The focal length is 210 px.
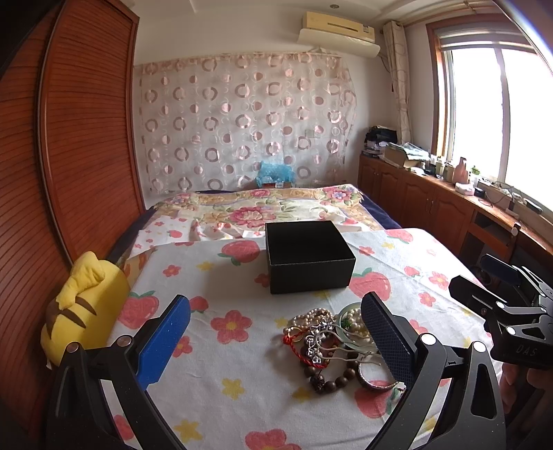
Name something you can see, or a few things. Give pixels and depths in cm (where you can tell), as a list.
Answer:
- yellow plush cushion [80,308]
- wooden wardrobe [69,138]
- bed [263,211]: 127.7 cm
- open black box [308,256]: 39.8 cm

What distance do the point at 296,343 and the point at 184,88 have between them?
2262 mm

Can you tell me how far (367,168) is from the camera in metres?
2.083

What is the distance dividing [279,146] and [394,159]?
1.160m

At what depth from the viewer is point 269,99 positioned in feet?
5.858

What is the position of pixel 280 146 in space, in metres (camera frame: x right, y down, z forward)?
(0.044, -0.917, 2.067)

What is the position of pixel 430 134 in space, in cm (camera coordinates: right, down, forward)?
(149.1, -97.7, 148.6)

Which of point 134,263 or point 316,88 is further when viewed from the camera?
point 316,88

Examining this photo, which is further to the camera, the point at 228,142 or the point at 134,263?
the point at 228,142

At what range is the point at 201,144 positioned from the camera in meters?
1.894

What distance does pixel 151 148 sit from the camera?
1.799m

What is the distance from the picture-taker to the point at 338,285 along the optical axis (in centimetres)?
31.8

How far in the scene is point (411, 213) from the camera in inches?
59.30

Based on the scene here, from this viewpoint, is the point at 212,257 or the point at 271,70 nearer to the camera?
the point at 212,257

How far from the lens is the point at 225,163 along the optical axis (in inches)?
80.30

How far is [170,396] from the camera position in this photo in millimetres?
163

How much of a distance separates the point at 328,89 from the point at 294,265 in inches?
86.73

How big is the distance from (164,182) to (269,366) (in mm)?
2259
